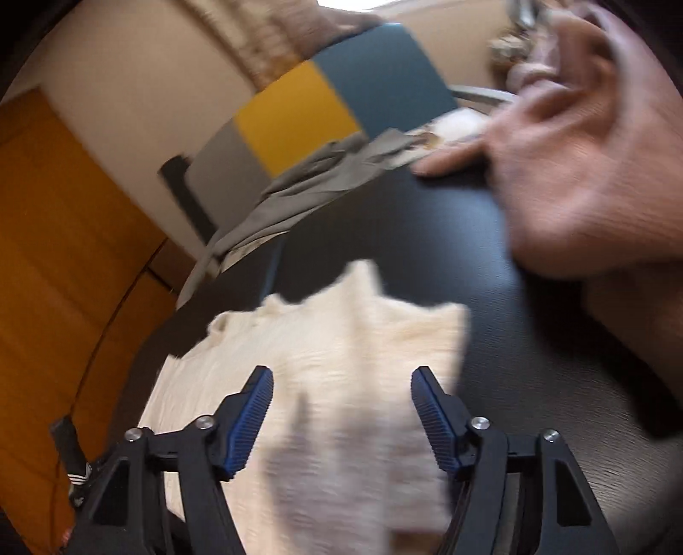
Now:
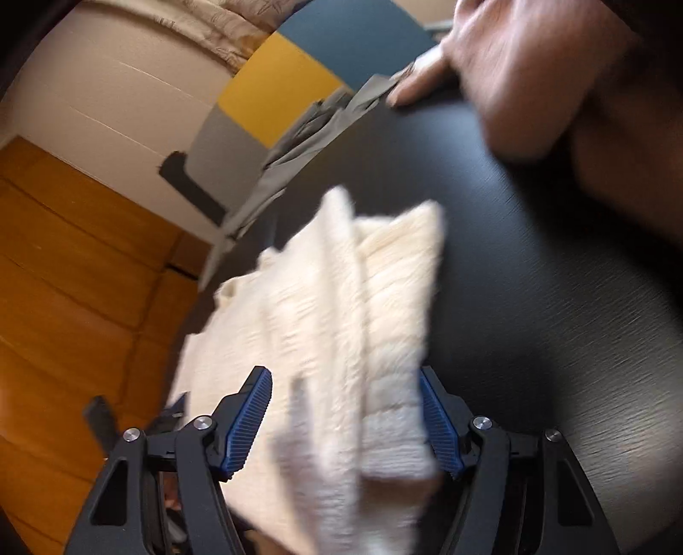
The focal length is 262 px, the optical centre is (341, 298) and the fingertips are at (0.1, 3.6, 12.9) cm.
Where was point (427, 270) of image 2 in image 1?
[455, 369]
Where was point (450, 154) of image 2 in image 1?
[468, 240]
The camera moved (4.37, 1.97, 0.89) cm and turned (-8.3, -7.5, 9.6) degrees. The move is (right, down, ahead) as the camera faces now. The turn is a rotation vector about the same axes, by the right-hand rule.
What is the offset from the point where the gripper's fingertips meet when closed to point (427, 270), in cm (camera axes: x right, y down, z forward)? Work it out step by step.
Same point in image 1: (455, 369)
Lens distortion: too large to triangulate
Estimated depth ~ 14.6 cm
Right of the camera ~ 5.0 cm
Down from the camera ~ -1.6 cm
Offset = (right, down, depth) - fingertips = (5.0, -1.6, 14.6) - (0.1, 3.6, 12.9) = (4.9, -5.2, 1.7) cm
Between the fingers? no
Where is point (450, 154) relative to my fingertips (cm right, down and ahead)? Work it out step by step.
Same point in image 1: (468, 240)
Lens distortion: noticeable, but triangulation still works here
Corrected for the turn = (468, 240) rotated by (8.3, 7.5, -9.6) degrees = (505, 166)
Parallax in x = 505 - 450 = 55 px
Pixels from centre = 505 - 341 = 164 px
Depth = (focal length * move right - pixels from centre * move ahead) / parallax = (262 * 4.37 - 164 * 0.89) / 55 = (1144.94 - 145.96) / 55 = 998.98 / 55 = 18.2 cm
Right of the camera ~ 9.2 cm
Down from the camera ~ -12.2 cm
Offset = (right, down, depth) - fingertips = (9.2, -12.2, 18.2) - (0.1, 3.6, 12.9) = (9.1, -15.8, 5.3) cm
Between the fingers? no
